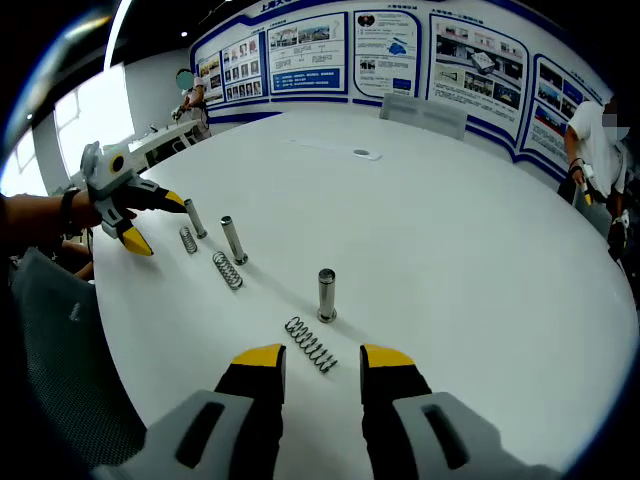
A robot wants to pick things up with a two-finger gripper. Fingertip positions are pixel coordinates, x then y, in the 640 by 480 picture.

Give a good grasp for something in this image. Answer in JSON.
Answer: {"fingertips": [[313, 277], [340, 325]]}

